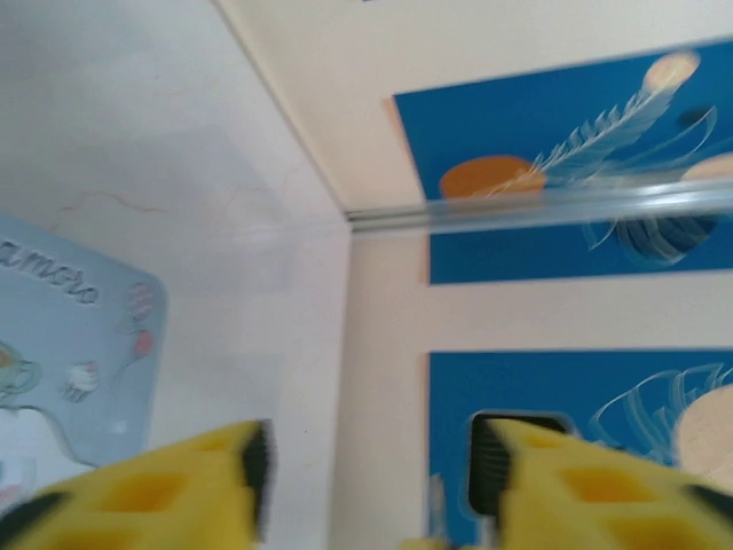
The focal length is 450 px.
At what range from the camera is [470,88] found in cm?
53.7

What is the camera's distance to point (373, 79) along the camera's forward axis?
0.532 metres

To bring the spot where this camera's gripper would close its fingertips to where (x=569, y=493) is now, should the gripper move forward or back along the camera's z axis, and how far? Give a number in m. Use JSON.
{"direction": "back", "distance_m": 0.031}

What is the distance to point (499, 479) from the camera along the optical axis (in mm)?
82

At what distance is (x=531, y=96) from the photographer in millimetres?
543

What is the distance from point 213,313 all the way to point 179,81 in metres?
0.190

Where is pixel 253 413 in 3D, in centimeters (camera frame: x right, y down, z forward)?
(-11.1, 13.6, 43.6)

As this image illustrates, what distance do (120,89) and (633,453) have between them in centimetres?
68.0

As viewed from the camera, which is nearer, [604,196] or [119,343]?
[119,343]

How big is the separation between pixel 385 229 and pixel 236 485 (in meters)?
0.737

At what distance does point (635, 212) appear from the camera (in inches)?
27.53

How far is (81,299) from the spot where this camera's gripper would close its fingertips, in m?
0.144

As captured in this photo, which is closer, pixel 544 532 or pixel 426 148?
pixel 544 532

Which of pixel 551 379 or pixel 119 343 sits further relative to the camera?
pixel 551 379

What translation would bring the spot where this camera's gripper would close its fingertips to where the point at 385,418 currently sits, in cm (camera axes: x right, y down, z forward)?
(2.5, 18.5, 58.2)

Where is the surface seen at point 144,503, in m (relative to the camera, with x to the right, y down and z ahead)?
(-0.032, 0.033, 0.064)

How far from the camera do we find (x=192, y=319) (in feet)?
1.173

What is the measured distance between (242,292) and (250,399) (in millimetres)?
103

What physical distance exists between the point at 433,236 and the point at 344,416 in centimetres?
33.4

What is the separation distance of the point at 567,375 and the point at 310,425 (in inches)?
14.36

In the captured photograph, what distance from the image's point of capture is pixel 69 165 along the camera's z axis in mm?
259

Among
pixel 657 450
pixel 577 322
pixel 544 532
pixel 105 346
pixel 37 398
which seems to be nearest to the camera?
pixel 544 532

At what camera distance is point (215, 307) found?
389 millimetres

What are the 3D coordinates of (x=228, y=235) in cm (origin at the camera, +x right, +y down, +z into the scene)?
(-12.8, -3.4, 41.3)

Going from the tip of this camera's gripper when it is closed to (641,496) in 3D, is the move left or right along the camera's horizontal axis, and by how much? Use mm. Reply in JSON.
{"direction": "right", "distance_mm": 37}

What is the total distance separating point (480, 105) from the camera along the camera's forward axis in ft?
1.842

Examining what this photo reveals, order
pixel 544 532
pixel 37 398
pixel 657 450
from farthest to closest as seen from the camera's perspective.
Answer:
pixel 657 450 > pixel 37 398 > pixel 544 532
